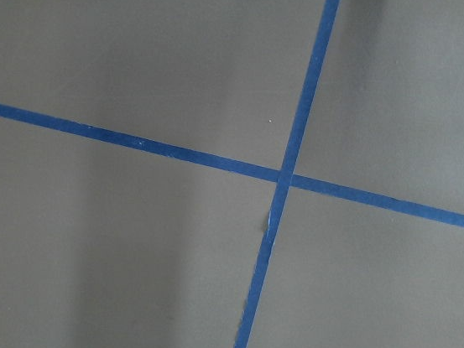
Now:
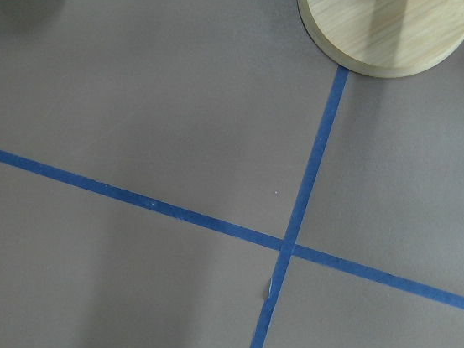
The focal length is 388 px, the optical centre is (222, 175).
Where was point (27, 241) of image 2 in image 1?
[16, 191]
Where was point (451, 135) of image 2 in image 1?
[462, 42]
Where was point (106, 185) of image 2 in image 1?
[90, 127]
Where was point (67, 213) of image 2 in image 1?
[52, 159]
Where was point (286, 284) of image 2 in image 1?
[285, 216]
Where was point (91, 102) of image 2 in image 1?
[61, 36]
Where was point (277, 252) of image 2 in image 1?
[274, 184]
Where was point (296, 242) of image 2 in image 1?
[294, 172]
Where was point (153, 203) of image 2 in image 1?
[141, 142]
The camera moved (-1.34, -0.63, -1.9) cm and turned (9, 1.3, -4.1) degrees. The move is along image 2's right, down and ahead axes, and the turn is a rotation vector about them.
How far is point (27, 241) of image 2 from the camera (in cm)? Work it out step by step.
Same point in image 1: (16, 191)
Lens distortion: small
Without the rotation = (16, 191) rotated by (-9, -1.3, 4.1) degrees = (-2, 238)
Shift in x = -2 − 27 = -29 px
Pixels from centre = -2 − 222 = -224 px
Depth = (focal length × move right − pixels from centre × move ahead) ÷ shift = (388 × (-1.34) − (-224) × (-1.9)) ÷ (-29) = (-519.92 − 425.6) ÷ (-29) = -945.52 ÷ (-29) = 32.6 cm
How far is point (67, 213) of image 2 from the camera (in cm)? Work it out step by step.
Same point in image 1: (52, 159)
Lens distortion: small
Without the rotation = (52, 159) rotated by (-9, -1.3, 4.1) degrees = (40, 208)
Shift in x = 40 − 67 = -27 px
Pixels from centre = 40 − 222 = -182 px
Depth = (focal length × move right − pixels from centre × move ahead) ÷ shift = (388 × (-1.34) − (-182) × (-1.9)) ÷ (-27) = (-519.92 − 345.8) ÷ (-27) = -865.72 ÷ (-27) = 32.1 cm
